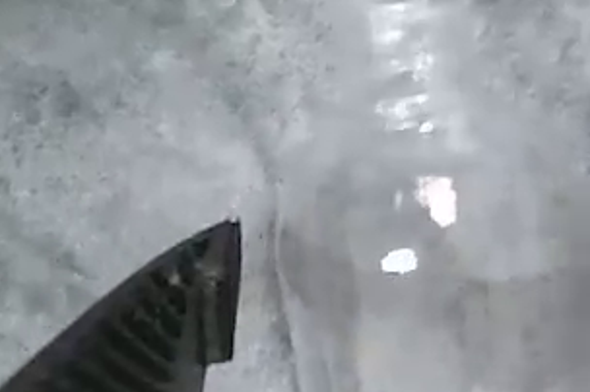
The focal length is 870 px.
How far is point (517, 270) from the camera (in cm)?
14.0
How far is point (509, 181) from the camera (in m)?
0.135
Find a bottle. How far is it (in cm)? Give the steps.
Position in the image: (445, 342)
Edges: (288, 312), (558, 267)
Span in pixels = √((558 − 288)² + (312 − 267)²) = 274 px
Physical span ≈ 4.4 cm
Depth = focal length × physical span / span in pixels = 870 × 4.4 / 274 = 14.0 cm
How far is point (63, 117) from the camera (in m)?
0.127
